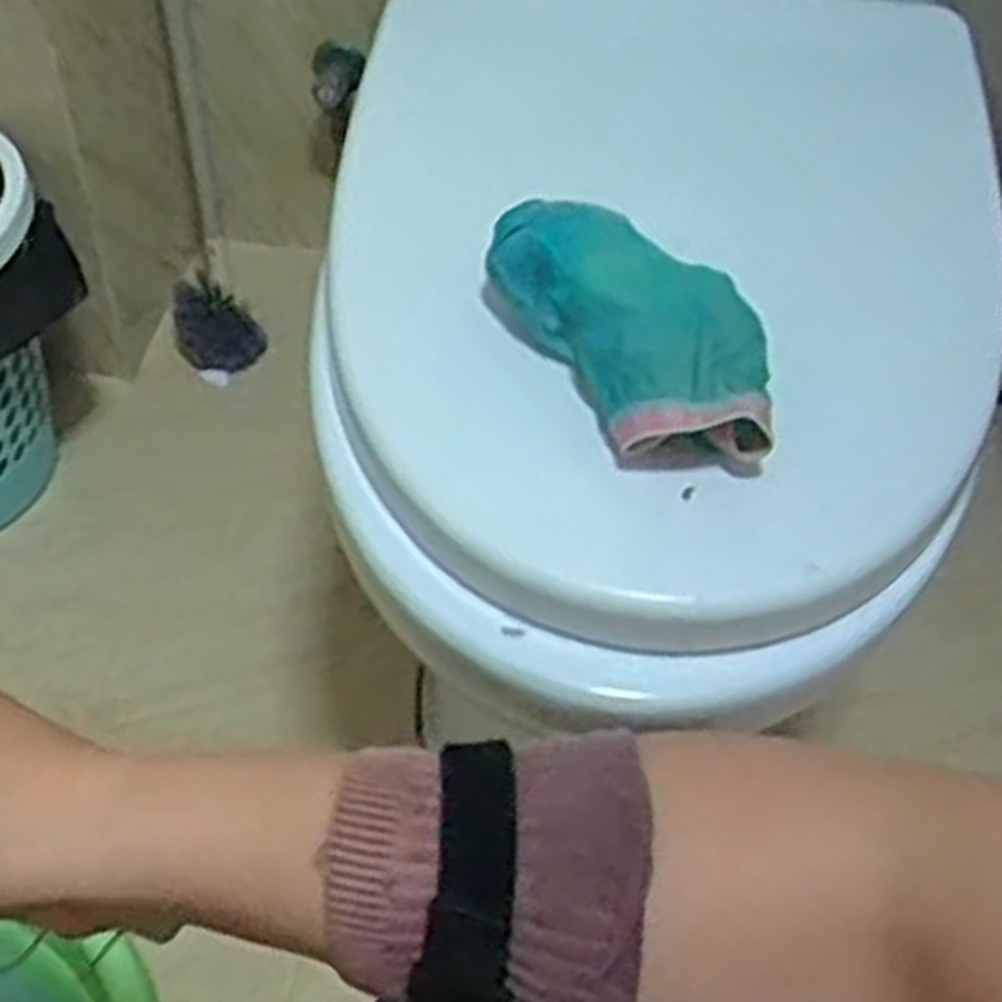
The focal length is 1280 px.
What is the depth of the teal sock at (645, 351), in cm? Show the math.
Opposite edges: (531, 200), (752, 471)
Actual size ≈ 15.8 cm
Size in the image = sqrt((752 - 531)^2 + (471 - 200)^2) = 350 px
Distance from the camera = focal length * actual size / size in the image = 1280 * 15.8 / 350 = 57.8 cm
